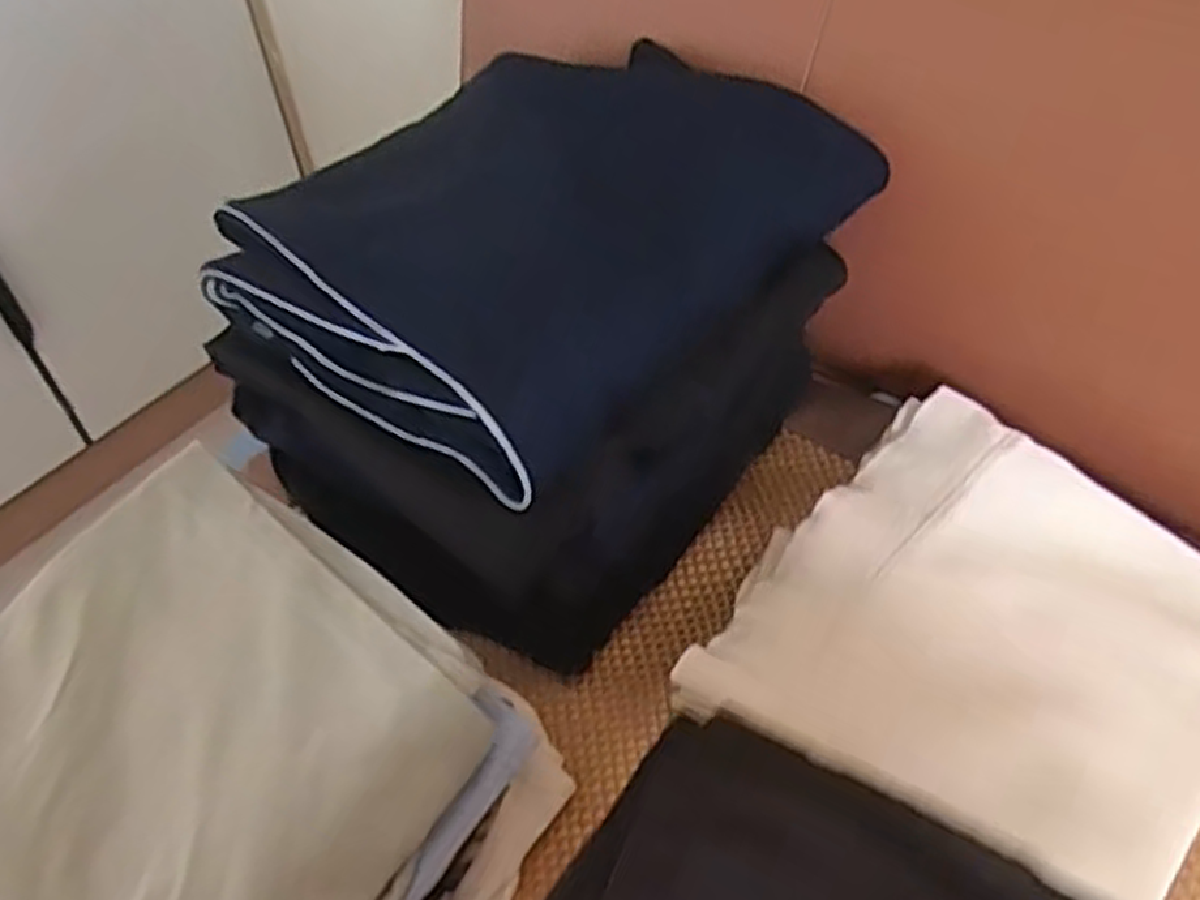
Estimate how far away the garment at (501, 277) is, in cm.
53.9
